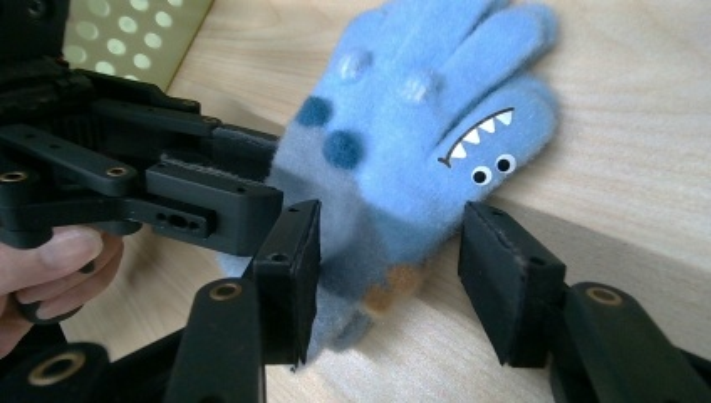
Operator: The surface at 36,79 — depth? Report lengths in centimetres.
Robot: It's about 13.9 cm away.
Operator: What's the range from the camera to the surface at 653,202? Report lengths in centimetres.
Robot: It's about 9.1 cm away.
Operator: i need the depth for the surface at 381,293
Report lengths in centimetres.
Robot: It's roughly 10.8 cm from the lens.
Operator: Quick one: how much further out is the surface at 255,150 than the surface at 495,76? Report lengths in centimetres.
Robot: Roughly 3.2 cm.
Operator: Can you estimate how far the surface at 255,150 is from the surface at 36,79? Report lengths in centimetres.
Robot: roughly 8.7 cm
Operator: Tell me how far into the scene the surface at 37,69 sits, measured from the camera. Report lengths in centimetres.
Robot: About 14.2 cm.
